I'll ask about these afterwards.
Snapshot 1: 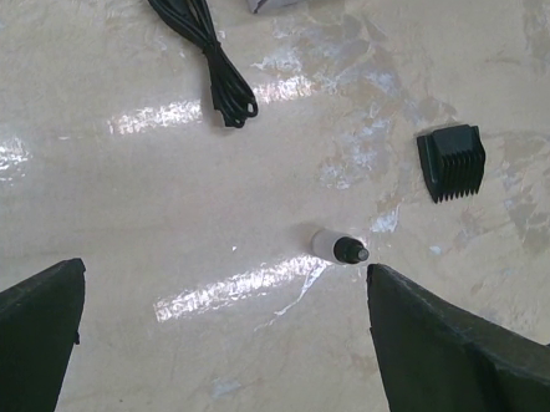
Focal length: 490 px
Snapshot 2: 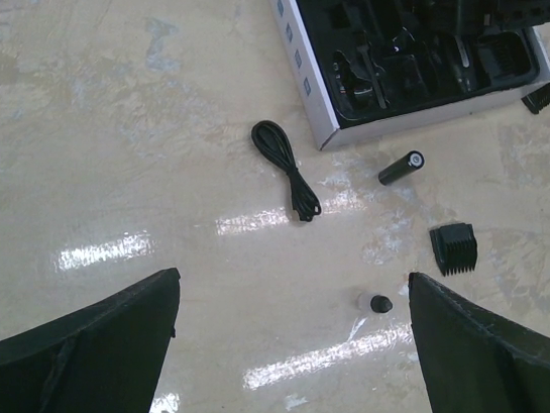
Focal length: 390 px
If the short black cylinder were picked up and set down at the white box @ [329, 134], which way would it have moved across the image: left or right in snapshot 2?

left

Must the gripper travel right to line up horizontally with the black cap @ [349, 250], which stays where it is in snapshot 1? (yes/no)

yes

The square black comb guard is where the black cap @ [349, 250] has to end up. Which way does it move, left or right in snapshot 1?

right

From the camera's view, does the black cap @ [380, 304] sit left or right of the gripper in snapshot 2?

right

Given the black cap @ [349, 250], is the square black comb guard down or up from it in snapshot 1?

up

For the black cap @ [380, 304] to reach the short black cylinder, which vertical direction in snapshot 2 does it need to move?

up

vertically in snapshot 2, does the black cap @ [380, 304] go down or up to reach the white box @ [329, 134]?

up

